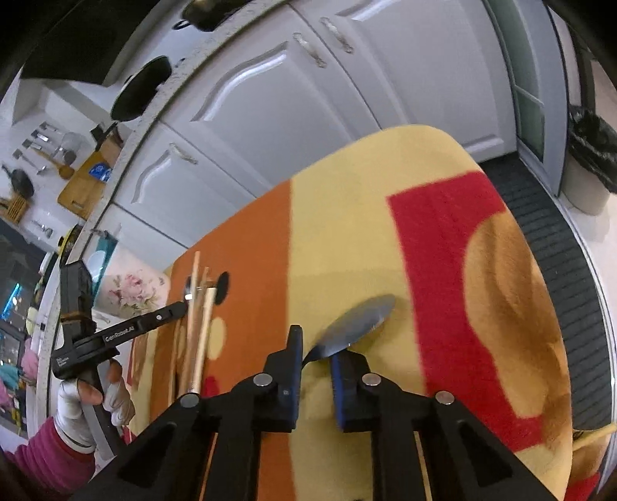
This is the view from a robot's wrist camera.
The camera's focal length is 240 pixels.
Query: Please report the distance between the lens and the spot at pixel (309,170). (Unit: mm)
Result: The distance between the lens and the spot at pixel (309,170) is 224 mm.
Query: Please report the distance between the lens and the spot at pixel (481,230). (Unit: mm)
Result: The distance between the lens and the spot at pixel (481,230) is 103 mm.
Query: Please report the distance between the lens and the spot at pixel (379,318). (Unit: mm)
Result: The distance between the lens and the spot at pixel (379,318) is 108 mm.
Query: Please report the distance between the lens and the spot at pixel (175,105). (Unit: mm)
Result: The distance between the lens and the spot at pixel (175,105) is 421 mm.
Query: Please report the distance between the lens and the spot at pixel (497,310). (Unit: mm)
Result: The distance between the lens and the spot at pixel (497,310) is 84 mm.
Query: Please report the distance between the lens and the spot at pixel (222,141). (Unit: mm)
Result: The distance between the lens and the spot at pixel (222,141) is 549 mm.
